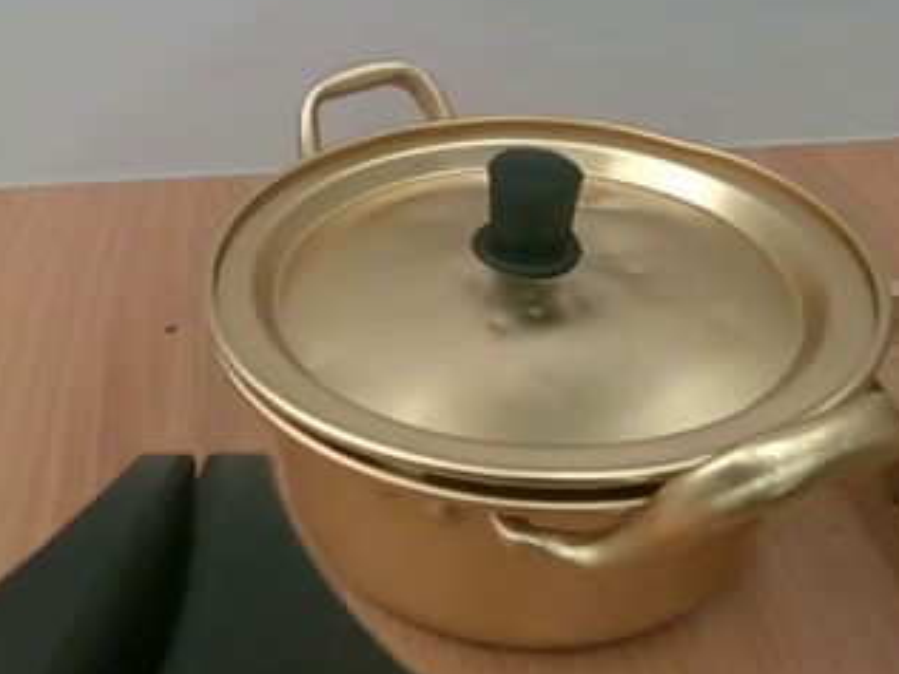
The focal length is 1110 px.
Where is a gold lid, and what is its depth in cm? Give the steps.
Pixel: (721, 311)
Opposite edges: (231, 223), (855, 389)
Span in pixels = √((855 - 231)² + (389 - 223)²) = 646 px
True span ≈ 16.4 cm
Distance = focal length · true span / span in pixels = 1110 · 16.4 / 646 = 28.2 cm
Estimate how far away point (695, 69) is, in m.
0.477
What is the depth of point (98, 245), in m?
0.445
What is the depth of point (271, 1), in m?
0.454
